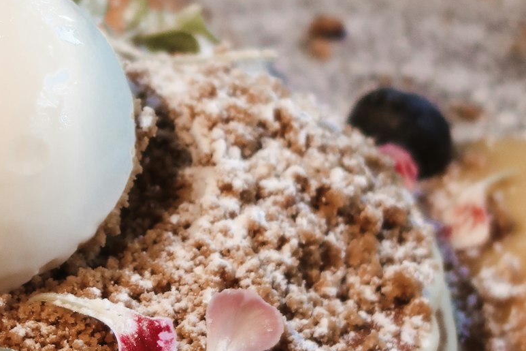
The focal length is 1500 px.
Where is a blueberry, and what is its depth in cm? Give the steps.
Position in the image: (405, 127)
Edges: (360, 97), (450, 155)
Size in the image = √((450 − 360)² + (155 − 97)²) = 107 px
Actual size ≈ 1.8 cm
Depth = focal length × actual size / size in the image = 1500 × 1.8 / 107 = 25.2 cm
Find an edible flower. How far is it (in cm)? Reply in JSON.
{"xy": [232, 339], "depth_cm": 19.2}
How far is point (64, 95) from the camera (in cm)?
18.9
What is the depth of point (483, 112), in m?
0.26
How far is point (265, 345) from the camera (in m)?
0.19
